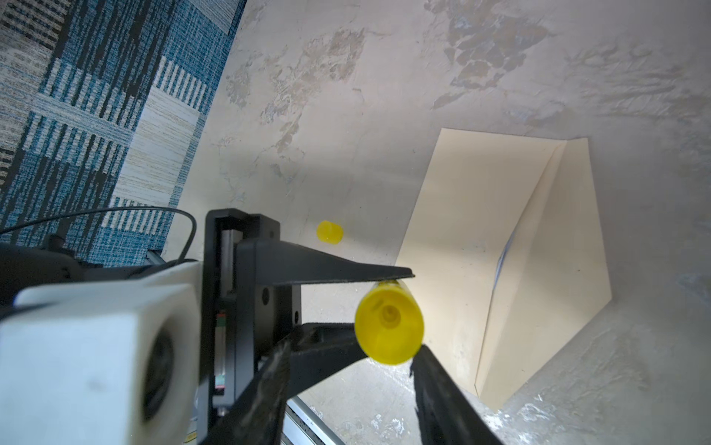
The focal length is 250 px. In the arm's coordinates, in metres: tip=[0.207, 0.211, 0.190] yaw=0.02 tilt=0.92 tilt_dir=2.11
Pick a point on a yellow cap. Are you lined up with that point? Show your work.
Yellow cap: pixel (389, 316)
Where the gripper would land, going straight down: (450, 325)
Offset right in the picture ≈ 0.019 m (as if seen from straight overhead; perspective puts the point's pixel left of the landing spot)
Offset up in the picture ≈ 0.016 m
Picture right, in the arm's axes = (cos(yaw), sin(yaw)) = (cos(0.02), sin(0.02)) = (1.000, 0.020)
Picture up, in the arm's axes = (-sin(yaw), cos(yaw)) = (-0.020, 1.000)
Move = offset right × picture right + offset up × picture up = 0.019 × (1.000, 0.020) + 0.016 × (-0.020, 1.000) = (0.019, 0.016) m
Goal = tip + move = (0.207, 0.211) + (0.019, 0.016) = (0.226, 0.227) m
Distance to move = √(0.019² + 0.016²) = 0.025 m
Lined up (within 0.02 m)? 0.025 ≥ 0.02, so no
